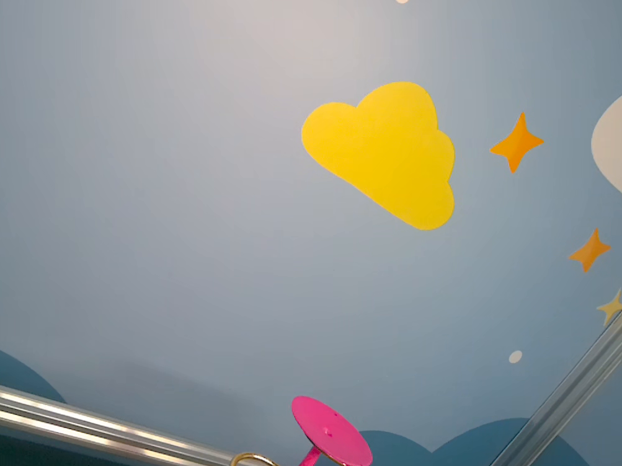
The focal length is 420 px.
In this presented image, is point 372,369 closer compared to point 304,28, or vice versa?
point 304,28

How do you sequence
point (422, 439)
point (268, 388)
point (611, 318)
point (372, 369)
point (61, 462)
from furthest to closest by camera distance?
point (611, 318)
point (422, 439)
point (372, 369)
point (268, 388)
point (61, 462)

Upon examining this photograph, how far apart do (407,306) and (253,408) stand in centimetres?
27.2

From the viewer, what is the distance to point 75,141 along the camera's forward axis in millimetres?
410

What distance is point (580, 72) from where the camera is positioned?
63.2cm

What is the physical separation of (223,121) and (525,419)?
787 millimetres

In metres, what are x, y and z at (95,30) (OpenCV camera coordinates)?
(-0.212, -0.184, 0.390)

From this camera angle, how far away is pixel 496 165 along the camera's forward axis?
0.632 m

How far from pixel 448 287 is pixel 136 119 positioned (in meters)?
0.497

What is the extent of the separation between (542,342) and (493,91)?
0.438 meters

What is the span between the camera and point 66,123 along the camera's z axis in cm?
40.2

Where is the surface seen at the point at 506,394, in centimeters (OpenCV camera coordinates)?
(34.2, 27.6, 82.3)

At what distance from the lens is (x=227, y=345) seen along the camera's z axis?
0.561m

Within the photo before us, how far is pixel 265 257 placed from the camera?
0.540m

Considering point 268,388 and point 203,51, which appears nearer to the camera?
point 203,51

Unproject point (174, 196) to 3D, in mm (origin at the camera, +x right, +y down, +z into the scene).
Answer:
(-161, -38, 469)

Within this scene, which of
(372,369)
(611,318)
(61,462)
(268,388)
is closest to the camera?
(61,462)

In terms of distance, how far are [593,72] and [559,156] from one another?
0.098 metres

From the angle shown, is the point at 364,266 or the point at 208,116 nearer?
the point at 208,116

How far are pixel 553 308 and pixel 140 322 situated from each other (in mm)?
672

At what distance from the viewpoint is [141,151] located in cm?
44.0

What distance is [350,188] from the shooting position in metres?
0.555

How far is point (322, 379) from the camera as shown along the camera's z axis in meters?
0.647
